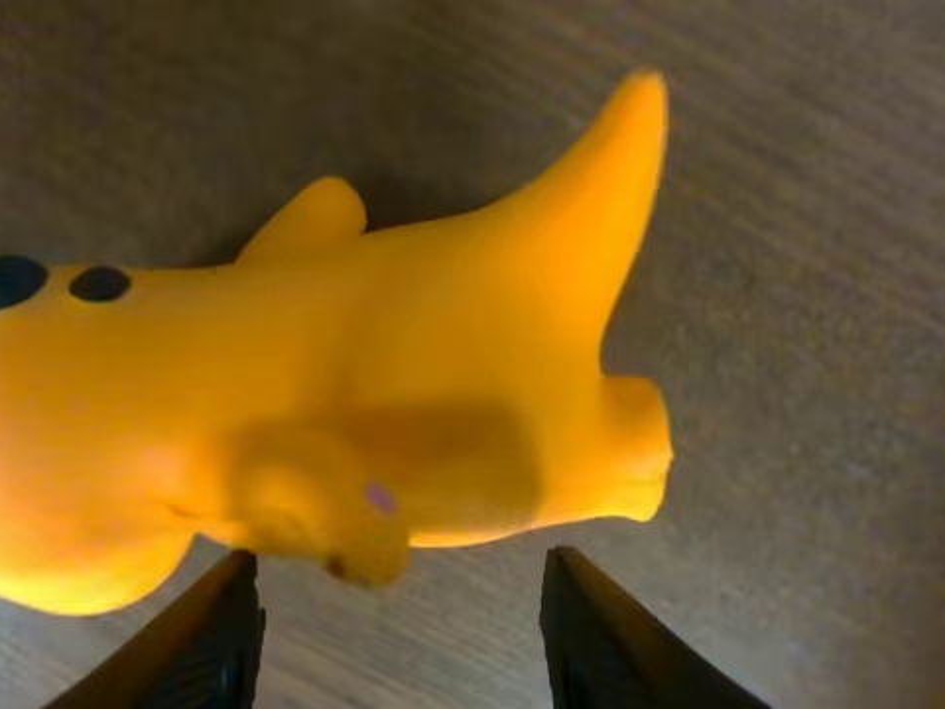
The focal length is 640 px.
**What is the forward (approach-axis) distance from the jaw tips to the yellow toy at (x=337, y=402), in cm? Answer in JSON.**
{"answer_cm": 2.1}

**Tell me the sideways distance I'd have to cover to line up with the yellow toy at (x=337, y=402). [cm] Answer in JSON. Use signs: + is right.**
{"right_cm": -1.1}

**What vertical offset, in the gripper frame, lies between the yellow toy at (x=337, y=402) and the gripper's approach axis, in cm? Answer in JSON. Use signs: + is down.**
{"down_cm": -1.9}

